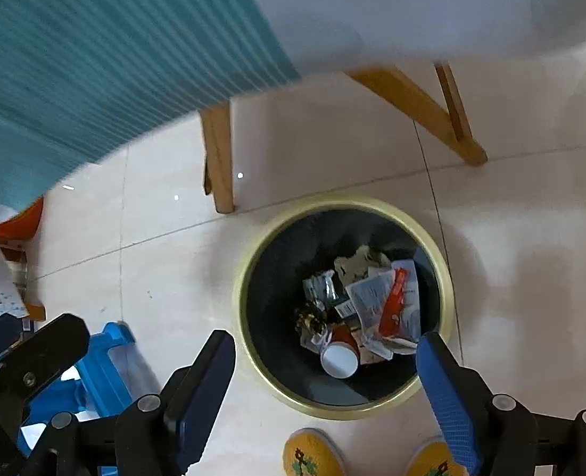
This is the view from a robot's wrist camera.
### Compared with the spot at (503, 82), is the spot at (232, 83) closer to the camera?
Yes

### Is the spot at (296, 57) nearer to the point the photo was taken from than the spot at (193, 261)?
Yes

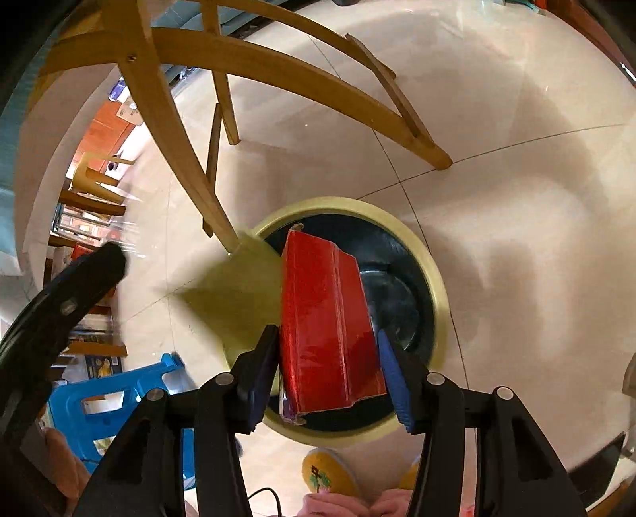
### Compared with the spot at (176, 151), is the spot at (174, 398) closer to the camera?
Yes

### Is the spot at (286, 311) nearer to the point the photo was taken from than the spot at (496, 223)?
Yes

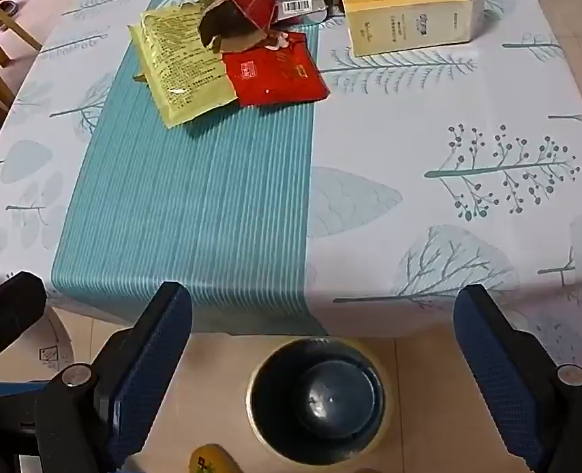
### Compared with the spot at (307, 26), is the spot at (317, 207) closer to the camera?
Yes

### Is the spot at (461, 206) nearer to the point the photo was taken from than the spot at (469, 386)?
Yes

